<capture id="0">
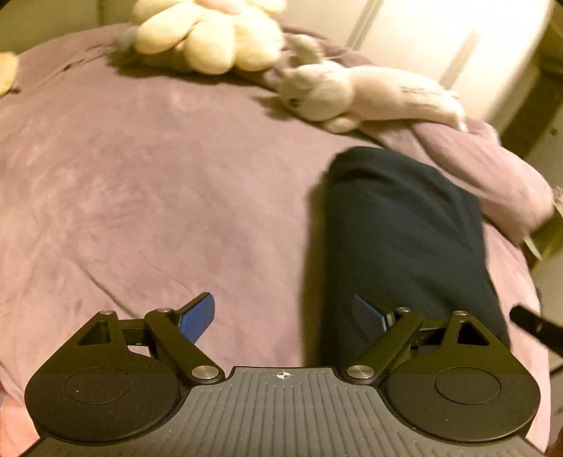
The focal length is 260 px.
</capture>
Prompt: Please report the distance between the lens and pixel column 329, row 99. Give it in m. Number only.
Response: 0.546

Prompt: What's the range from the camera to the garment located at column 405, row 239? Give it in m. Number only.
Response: 0.256

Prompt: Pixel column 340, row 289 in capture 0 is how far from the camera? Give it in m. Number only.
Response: 0.239

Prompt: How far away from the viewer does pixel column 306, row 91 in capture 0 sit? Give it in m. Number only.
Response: 0.533

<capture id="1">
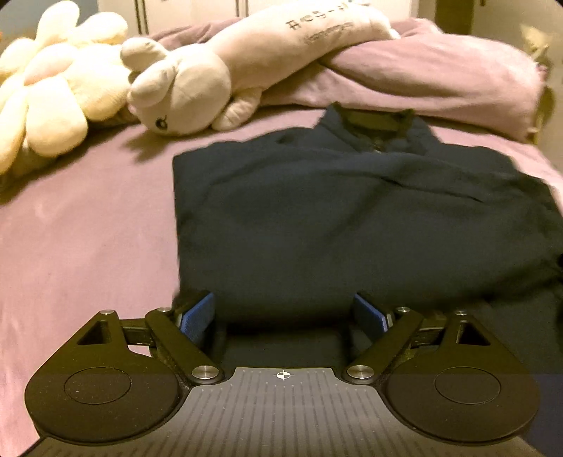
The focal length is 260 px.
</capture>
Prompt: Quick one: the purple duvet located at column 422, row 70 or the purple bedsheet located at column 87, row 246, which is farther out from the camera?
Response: purple duvet

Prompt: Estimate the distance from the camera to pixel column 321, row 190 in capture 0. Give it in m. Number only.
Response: 0.445

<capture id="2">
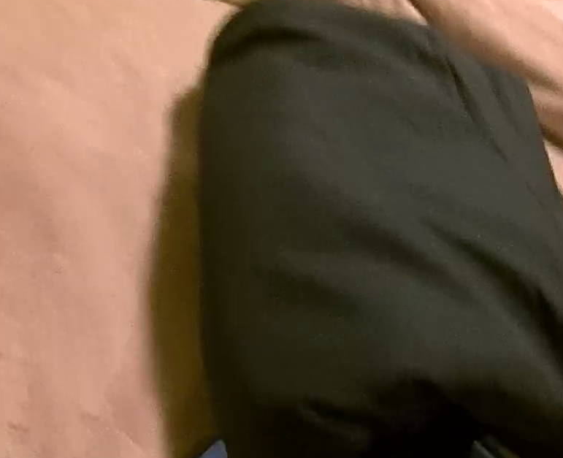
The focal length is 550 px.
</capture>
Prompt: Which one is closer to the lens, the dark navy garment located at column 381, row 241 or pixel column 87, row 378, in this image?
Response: dark navy garment located at column 381, row 241

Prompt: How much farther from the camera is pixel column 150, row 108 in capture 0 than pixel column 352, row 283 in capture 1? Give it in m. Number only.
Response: 0.281

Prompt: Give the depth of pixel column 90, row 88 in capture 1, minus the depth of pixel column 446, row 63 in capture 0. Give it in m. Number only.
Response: -1.035

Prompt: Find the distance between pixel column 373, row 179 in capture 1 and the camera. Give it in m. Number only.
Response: 0.221

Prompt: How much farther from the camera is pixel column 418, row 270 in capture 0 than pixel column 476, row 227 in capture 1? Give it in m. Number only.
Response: 0.040

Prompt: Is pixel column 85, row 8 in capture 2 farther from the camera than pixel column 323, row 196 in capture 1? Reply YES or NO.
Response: YES

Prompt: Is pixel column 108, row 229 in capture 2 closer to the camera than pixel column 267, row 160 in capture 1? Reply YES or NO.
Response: NO

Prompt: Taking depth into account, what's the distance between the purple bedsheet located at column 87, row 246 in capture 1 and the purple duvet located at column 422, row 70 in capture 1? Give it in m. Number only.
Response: 0.632

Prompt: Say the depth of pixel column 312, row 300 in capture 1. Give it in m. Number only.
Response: 0.160

